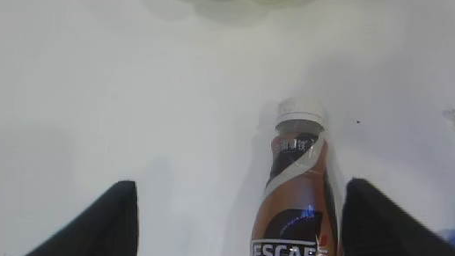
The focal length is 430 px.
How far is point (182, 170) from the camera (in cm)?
32.3
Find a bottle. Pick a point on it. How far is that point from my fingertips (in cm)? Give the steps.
Where the fingertips would meet: pixel (239, 210), depth ≈ 12.0 cm
Bottle: pixel (294, 243), depth ≈ 24.0 cm
Ahead = object depth − fingertip depth = 24.0 − 12.0 = 12.0 cm
Right of the fingertips ≈ 3.2 cm
Down from the fingertips ≈ 4.9 cm
Distance = √(ahead² + right² + down²) = √(12.0² + 3.2² + 4.9²) = 13.4 cm
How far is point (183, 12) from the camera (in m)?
0.37
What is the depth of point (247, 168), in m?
0.32
